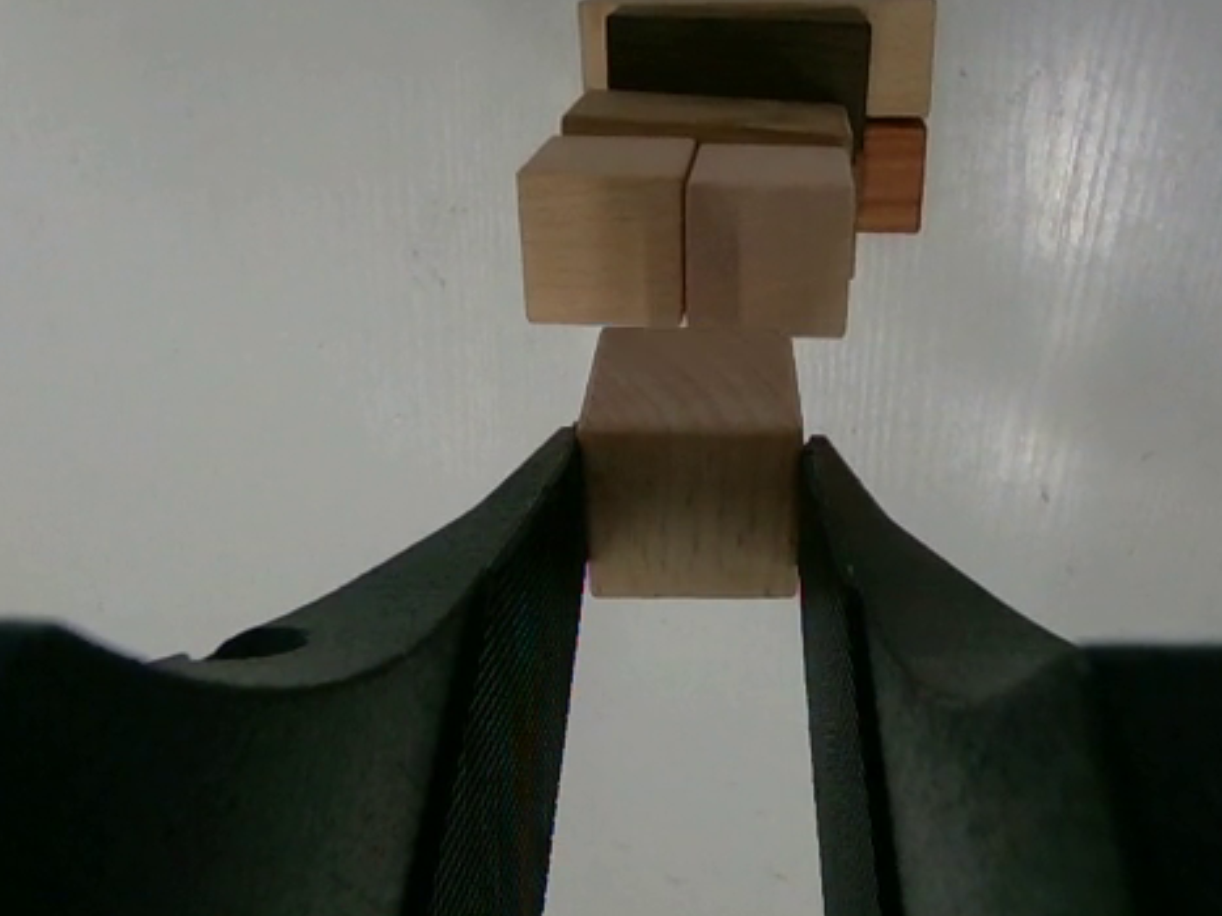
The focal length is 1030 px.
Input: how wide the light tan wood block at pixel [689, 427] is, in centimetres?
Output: 2.8
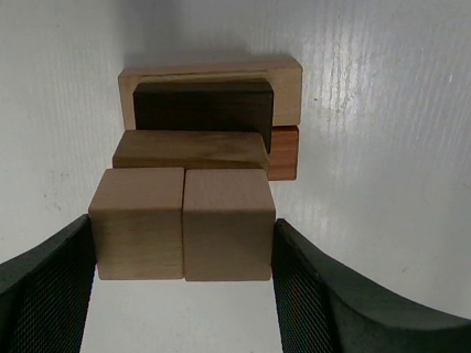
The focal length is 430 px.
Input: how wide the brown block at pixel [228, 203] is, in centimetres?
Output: 2.8
